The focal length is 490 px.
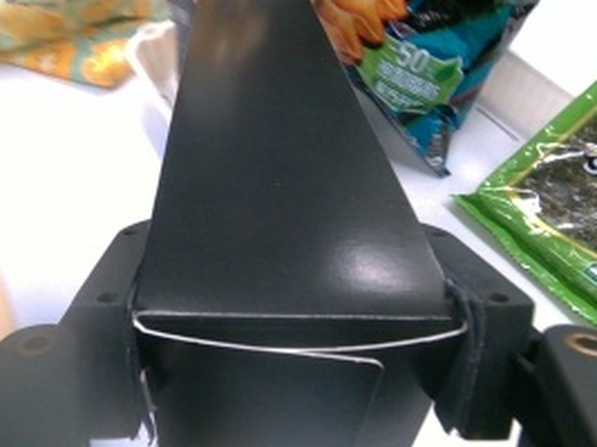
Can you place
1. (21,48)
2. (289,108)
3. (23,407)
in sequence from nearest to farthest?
(23,407) → (289,108) → (21,48)

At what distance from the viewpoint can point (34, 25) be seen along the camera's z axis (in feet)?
1.093

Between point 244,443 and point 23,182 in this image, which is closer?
point 244,443

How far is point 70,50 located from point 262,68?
0.249 m

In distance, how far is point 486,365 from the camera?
0.246 ft

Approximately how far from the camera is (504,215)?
0.858 feet

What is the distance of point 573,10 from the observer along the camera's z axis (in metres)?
0.412

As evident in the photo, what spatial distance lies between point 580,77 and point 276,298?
0.364 metres

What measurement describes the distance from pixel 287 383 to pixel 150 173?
0.791ft

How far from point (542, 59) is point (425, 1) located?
0.544 feet

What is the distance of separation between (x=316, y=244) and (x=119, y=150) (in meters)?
0.252

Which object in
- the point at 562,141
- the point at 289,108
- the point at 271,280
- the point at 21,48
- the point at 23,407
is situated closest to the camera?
the point at 23,407

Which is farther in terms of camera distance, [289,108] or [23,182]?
[23,182]

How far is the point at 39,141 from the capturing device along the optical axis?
11.88 inches

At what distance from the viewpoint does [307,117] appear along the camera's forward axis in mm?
124

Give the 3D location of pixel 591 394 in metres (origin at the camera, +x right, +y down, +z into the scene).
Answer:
(0.034, 0.020, 0.062)

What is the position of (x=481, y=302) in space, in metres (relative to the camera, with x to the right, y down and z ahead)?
(0.026, 0.011, 0.074)

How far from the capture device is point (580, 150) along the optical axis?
10.19 inches

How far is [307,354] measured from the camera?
0.227 ft

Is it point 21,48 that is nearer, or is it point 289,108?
point 289,108

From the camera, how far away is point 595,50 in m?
0.379

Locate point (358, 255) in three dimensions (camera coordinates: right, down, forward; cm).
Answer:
(0.9, 0.5, 8.1)
